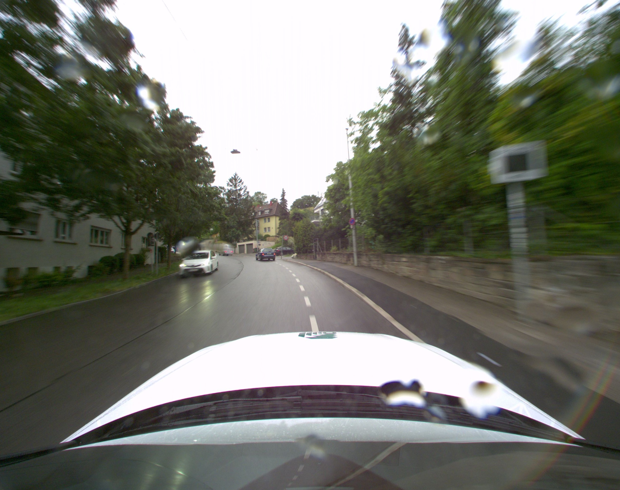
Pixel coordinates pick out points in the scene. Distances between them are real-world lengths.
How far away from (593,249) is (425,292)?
3.21 metres

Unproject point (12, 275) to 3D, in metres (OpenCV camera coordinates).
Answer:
(-14.09, 1.45, 10.84)

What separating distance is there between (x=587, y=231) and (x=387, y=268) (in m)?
6.56

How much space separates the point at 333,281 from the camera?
9.53 metres

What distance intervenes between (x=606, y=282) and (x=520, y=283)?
1080mm

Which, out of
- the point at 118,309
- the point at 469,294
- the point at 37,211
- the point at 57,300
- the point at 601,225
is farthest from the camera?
the point at 37,211

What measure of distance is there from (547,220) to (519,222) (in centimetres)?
40

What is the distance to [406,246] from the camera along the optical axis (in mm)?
8790

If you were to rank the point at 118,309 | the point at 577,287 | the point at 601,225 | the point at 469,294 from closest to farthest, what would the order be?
the point at 577,287, the point at 601,225, the point at 469,294, the point at 118,309

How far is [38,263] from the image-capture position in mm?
11912

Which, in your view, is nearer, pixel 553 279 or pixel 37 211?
pixel 553 279

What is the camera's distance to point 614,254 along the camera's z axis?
12.7 ft

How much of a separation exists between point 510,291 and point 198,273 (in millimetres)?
14870

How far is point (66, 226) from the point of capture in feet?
45.5

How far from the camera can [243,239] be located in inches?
2689

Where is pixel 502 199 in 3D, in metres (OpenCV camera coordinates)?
(4.40, -1.02, 5.43)

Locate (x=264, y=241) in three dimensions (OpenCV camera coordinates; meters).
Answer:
(-12.10, -0.57, 55.94)

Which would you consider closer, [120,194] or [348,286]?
[348,286]

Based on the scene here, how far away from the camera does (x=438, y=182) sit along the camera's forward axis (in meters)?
6.10

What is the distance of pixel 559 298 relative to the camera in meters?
4.05

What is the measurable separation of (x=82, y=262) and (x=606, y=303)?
2272 cm

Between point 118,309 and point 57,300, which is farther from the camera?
point 57,300

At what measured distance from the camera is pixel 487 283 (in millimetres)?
5239
